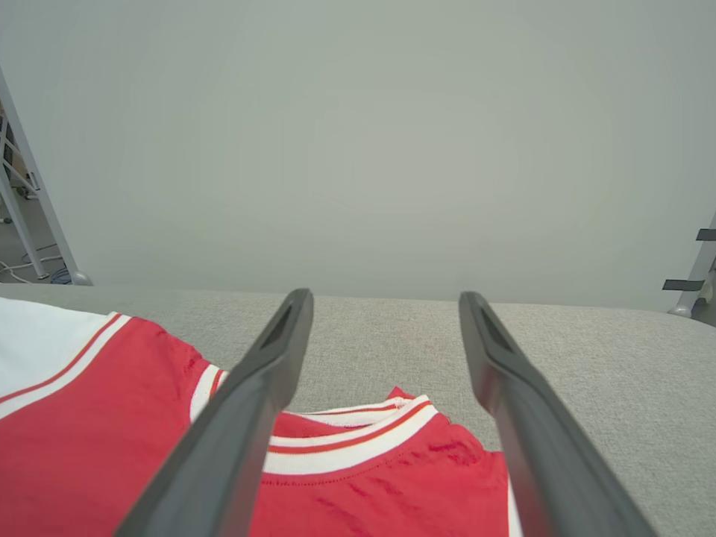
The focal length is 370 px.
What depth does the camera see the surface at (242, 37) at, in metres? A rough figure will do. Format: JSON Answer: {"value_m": 0.52}
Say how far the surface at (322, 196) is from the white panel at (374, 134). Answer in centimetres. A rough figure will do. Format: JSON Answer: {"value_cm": 13}
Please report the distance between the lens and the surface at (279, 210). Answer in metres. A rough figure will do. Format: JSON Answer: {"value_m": 0.64}
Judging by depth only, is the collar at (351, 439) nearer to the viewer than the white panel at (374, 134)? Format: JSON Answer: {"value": true}
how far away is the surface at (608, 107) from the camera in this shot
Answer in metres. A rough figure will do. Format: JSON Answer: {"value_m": 0.48}
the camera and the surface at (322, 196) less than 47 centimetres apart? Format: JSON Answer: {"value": false}
